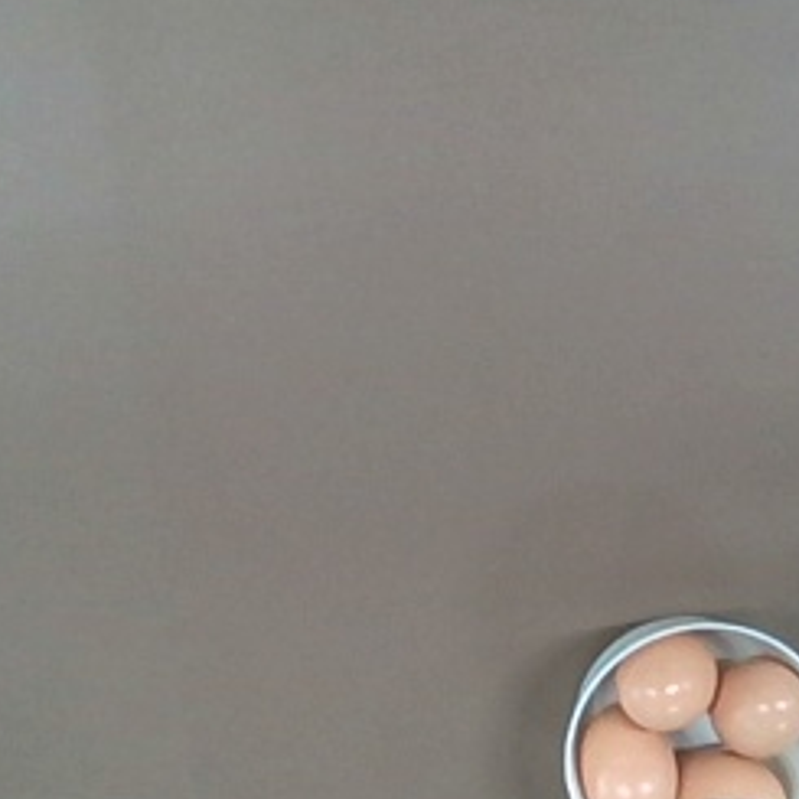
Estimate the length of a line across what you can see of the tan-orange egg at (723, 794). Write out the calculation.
Real size ≈ 4.6 cm
Endpoints: (679, 794), (784, 794)
Size in the image = 784 - 679 = 105 px
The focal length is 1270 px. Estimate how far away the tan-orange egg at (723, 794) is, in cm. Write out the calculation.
Depth = focal length × real size / size in the image = 1270 × 4.6 / 105 = 55.6 cm
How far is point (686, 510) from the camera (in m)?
0.570
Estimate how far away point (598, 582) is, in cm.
57.3
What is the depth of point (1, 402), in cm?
55.6
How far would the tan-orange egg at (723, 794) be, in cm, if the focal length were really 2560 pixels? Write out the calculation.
Depth = focal length × real size / size in the image = 2560 × 4.6 / 105 = 112.2 cm
